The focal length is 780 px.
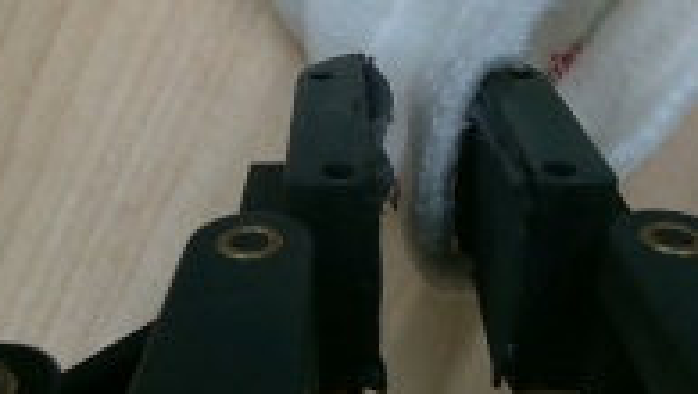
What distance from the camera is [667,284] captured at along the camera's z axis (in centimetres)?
6.9

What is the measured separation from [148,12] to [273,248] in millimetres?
91

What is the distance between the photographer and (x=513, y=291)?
8.5 centimetres

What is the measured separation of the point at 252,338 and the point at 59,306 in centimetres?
8.3

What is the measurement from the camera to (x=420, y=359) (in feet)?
0.408

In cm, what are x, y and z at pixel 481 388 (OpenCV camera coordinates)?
(2.1, 2.9, 12.2)

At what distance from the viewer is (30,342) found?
0.134 m

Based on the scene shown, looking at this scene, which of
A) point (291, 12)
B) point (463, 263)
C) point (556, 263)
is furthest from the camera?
point (291, 12)

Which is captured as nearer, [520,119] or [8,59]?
[520,119]

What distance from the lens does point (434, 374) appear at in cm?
12.4

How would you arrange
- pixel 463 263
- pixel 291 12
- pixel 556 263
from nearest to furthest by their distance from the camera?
pixel 556 263
pixel 463 263
pixel 291 12

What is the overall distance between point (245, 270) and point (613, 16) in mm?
72

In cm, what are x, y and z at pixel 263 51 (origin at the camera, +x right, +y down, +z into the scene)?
(-1.6, -2.7, 14.4)

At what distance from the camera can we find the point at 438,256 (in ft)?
0.347

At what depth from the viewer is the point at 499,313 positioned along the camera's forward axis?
90 millimetres

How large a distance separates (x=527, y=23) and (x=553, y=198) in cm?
3.2

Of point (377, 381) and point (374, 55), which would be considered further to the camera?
point (374, 55)

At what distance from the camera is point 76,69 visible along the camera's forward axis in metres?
0.148

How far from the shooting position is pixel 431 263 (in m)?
0.107

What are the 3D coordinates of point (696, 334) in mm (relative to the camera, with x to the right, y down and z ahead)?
(28, 11, 63)

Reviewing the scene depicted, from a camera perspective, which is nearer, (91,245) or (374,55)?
(374,55)

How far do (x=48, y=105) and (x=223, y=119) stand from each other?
35 mm

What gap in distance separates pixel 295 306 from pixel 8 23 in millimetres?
115
